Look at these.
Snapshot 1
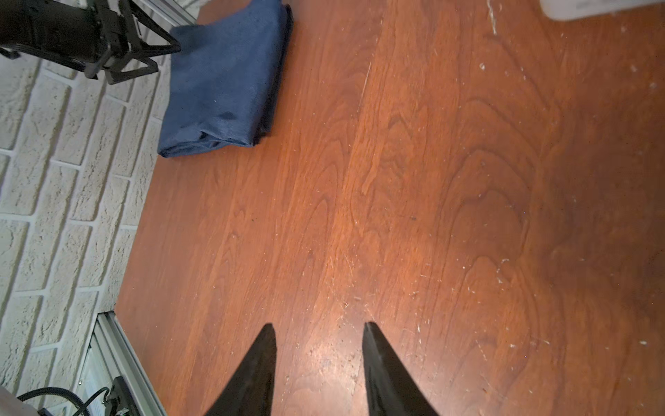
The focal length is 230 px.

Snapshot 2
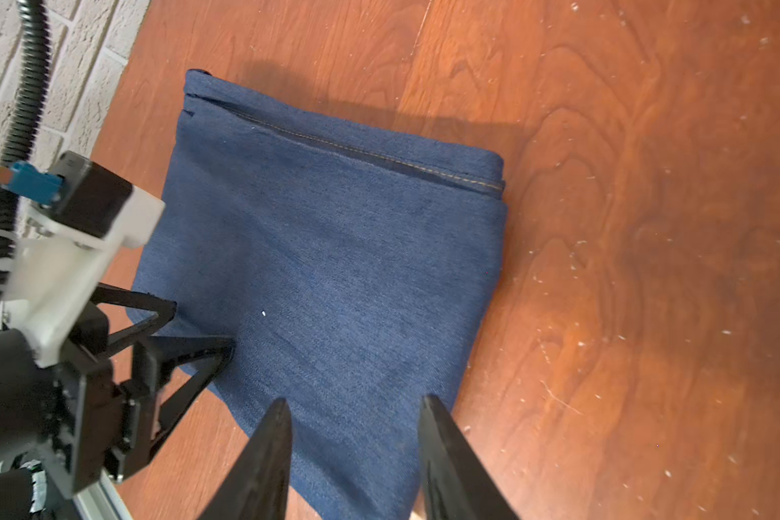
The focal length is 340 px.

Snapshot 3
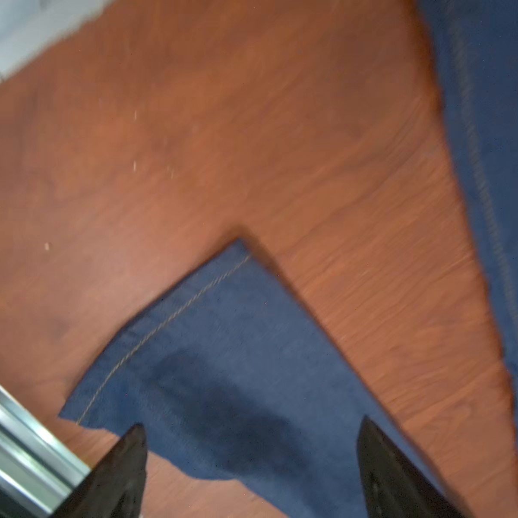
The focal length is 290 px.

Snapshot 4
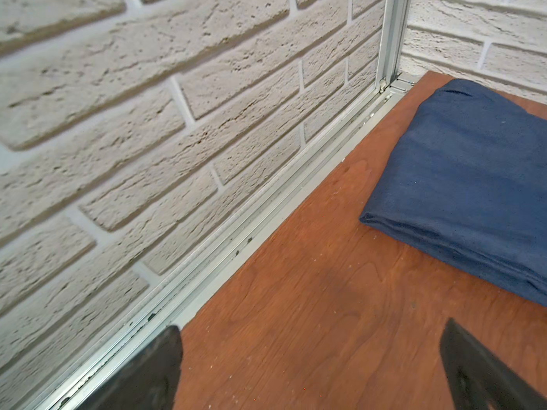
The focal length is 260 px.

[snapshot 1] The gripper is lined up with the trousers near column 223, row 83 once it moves 0.151m to the left and 0.079m up.
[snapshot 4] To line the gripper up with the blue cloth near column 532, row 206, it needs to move 0.245m to the right.
